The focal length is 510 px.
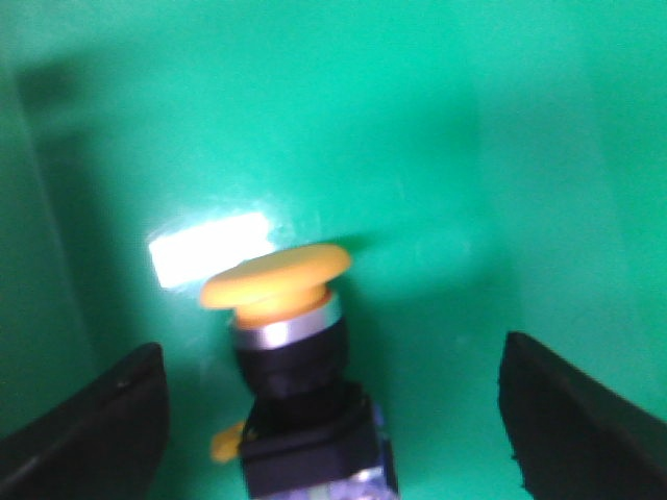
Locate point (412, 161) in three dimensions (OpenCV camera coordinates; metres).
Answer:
(0.024, -0.023, 0.152)

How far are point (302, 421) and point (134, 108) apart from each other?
0.327ft

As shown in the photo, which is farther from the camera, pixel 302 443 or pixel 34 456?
pixel 302 443

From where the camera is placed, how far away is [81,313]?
151 millimetres

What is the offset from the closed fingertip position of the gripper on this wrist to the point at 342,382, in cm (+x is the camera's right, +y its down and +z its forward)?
(0.0, 0.6, 1.7)

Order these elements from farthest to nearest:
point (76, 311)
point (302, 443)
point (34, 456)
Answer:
1. point (76, 311)
2. point (302, 443)
3. point (34, 456)

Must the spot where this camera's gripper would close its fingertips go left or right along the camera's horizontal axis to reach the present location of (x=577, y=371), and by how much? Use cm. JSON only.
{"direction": "right", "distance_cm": 4.3}

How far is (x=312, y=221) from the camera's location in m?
0.152

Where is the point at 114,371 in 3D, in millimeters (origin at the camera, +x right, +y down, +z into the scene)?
(-41, 25, 98)

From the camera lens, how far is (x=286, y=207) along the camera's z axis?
152 mm

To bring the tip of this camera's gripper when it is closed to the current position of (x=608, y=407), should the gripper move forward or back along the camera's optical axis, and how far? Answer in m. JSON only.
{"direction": "back", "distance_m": 0.034}

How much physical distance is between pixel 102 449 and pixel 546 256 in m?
0.126

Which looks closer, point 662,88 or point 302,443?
point 302,443

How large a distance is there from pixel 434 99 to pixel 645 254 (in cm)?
7.8

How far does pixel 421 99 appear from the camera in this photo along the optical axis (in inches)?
5.96

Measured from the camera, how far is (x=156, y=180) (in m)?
0.151

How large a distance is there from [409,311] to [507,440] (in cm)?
4.9

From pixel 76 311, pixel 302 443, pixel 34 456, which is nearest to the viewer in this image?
pixel 34 456

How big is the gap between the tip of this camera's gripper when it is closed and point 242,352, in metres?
0.025

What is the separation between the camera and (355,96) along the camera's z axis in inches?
5.96

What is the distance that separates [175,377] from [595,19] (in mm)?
163

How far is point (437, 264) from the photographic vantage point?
0.503ft

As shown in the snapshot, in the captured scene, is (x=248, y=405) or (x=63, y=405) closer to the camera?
(x=63, y=405)

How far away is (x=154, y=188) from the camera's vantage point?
15.2cm

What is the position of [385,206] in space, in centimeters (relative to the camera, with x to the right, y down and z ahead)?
(1.6, -0.9, 15.2)

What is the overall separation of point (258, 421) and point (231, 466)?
3.5 centimetres

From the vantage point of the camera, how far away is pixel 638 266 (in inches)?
6.09
